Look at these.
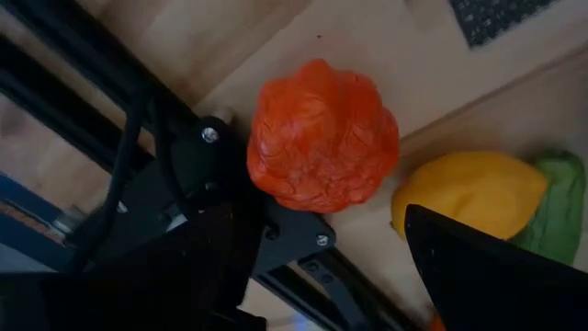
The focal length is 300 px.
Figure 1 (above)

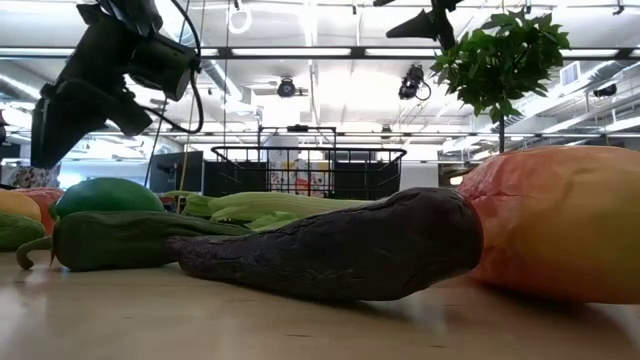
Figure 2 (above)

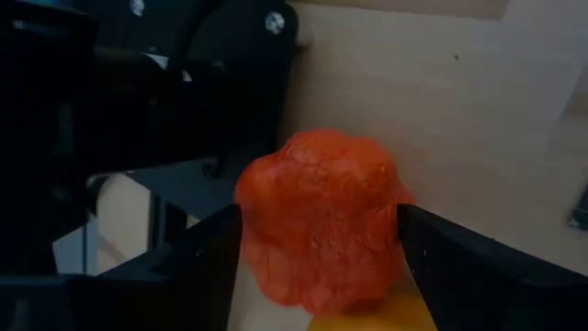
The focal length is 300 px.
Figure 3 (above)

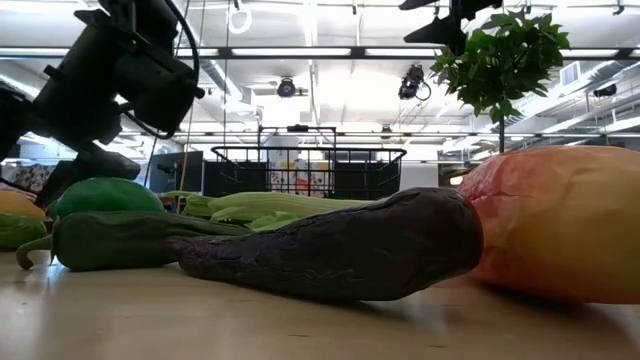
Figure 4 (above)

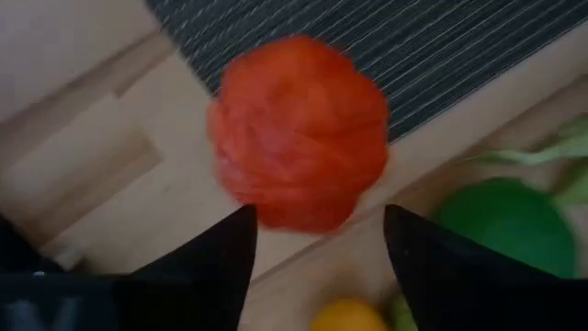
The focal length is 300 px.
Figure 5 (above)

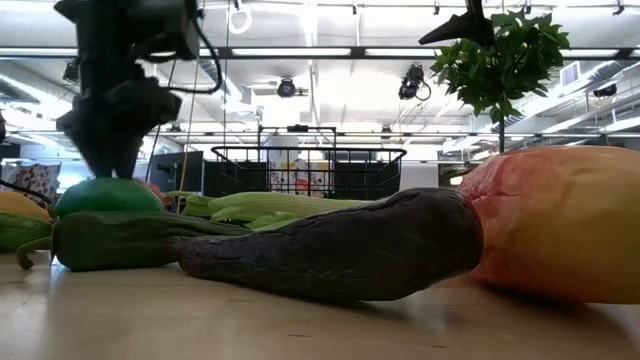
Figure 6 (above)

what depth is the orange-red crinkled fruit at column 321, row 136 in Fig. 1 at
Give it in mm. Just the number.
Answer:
122
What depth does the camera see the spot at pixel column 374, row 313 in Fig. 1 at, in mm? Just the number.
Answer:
263
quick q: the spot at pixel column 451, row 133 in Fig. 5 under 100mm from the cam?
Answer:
nope
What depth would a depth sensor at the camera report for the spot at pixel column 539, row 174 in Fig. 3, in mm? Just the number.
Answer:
112
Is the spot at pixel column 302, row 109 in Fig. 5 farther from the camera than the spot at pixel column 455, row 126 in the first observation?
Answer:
nope
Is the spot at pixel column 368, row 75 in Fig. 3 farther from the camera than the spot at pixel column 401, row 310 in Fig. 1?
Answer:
nope
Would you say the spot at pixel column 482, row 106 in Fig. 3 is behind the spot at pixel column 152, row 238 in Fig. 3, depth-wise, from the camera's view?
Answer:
nope
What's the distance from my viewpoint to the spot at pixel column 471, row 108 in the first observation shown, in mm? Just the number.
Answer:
167
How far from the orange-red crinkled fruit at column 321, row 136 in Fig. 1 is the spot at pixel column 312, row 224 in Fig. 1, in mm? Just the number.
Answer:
102
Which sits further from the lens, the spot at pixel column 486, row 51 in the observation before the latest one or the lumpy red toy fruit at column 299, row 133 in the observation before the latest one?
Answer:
spot at pixel column 486, row 51 in the observation before the latest one
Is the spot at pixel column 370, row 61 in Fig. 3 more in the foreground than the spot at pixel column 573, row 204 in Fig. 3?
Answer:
nope
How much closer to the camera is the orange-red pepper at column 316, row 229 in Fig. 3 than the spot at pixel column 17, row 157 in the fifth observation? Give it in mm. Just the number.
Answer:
60
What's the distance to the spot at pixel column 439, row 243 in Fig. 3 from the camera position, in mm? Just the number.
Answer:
81
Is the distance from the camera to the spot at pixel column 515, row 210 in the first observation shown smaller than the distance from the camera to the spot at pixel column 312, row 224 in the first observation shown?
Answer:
yep
